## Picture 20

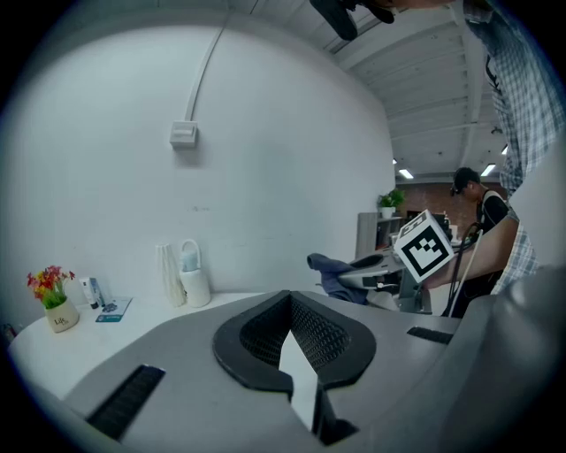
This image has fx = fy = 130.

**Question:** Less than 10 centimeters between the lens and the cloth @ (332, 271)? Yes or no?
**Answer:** no

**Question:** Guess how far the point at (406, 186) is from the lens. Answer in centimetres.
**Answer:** 357.5 centimeters

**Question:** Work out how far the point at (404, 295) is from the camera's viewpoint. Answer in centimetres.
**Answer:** 14.9 centimeters

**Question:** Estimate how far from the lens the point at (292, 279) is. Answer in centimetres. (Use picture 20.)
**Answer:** 66.5 centimeters

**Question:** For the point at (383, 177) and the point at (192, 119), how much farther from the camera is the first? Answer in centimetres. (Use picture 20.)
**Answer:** 77.9 centimeters

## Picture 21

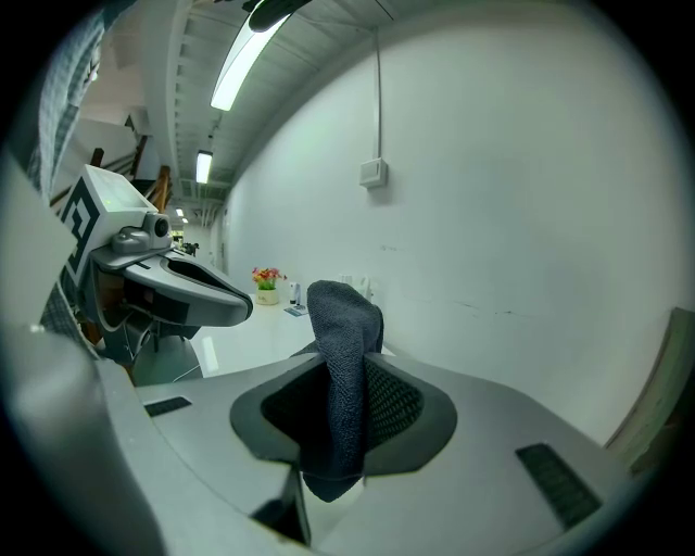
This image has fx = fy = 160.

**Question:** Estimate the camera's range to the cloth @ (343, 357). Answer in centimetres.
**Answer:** 9.1 centimeters

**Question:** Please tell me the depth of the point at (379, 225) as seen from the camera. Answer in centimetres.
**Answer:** 55.2 centimeters

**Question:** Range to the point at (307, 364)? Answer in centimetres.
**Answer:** 8.0 centimeters

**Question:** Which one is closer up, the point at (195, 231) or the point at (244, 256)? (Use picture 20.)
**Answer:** the point at (195, 231)

